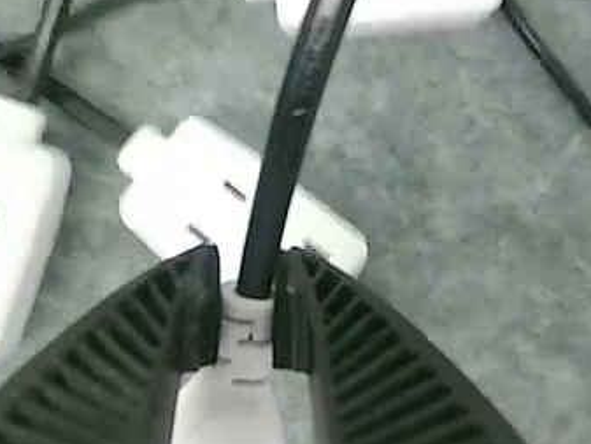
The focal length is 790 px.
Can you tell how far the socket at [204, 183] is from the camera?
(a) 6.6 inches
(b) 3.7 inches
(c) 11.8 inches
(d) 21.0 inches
a
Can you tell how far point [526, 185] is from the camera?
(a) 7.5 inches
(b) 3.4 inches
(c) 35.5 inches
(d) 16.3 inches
a
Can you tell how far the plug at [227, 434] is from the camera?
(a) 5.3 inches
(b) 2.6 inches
a
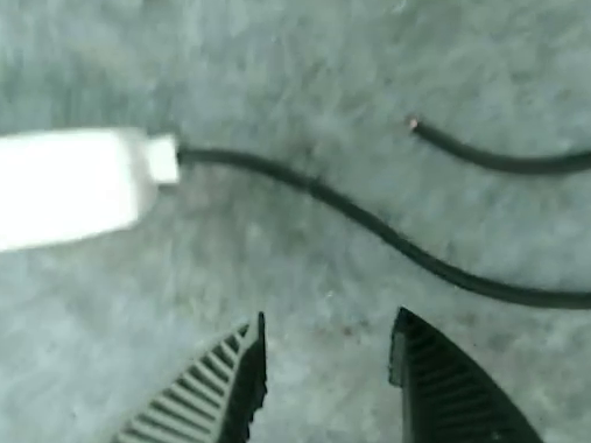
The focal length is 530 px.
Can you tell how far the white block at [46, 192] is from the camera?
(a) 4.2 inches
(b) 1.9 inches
a
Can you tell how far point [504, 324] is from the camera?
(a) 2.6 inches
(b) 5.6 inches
b
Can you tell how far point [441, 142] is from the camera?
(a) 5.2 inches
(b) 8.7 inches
a
